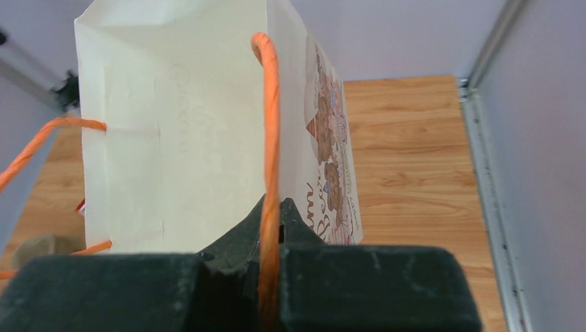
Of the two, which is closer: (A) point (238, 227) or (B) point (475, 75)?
(A) point (238, 227)

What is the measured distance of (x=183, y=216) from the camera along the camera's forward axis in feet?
0.795

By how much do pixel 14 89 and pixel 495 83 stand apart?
122.3 cm

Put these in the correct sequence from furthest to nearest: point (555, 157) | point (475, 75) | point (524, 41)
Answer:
point (475, 75) → point (524, 41) → point (555, 157)

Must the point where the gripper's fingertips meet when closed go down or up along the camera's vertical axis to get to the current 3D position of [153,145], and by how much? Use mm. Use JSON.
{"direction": "up", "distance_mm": 33}

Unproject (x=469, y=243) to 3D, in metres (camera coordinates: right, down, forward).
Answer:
(0.337, 0.148, 0.552)

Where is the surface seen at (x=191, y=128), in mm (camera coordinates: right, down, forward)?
(-81, -29, 244)

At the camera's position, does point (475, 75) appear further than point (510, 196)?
Yes

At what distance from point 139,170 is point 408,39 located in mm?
612

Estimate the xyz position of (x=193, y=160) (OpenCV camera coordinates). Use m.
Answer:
(-0.080, -0.003, 0.245)

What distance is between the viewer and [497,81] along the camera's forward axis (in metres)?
0.611

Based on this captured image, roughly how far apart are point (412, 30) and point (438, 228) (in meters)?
0.407

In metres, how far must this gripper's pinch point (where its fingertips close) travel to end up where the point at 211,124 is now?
0.124

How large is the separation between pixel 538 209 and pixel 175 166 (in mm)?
557

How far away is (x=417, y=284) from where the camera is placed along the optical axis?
3.2 centimetres

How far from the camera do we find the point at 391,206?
608mm

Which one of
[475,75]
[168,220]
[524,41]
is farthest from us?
[475,75]

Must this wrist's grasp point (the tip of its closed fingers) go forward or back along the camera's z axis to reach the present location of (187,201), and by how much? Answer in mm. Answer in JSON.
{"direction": "forward", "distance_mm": 94}

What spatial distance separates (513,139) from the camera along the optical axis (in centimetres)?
55.2

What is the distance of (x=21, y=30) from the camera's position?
69.4 centimetres

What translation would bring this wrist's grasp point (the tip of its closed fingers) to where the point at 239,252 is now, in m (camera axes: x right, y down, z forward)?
(-0.007, 0.005, -0.072)

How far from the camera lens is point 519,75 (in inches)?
20.99

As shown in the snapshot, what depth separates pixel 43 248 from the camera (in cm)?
64.1

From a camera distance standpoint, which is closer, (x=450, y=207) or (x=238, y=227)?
(x=238, y=227)

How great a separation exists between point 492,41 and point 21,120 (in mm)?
1216

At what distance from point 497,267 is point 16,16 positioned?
1121 mm

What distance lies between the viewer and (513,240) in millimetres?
541
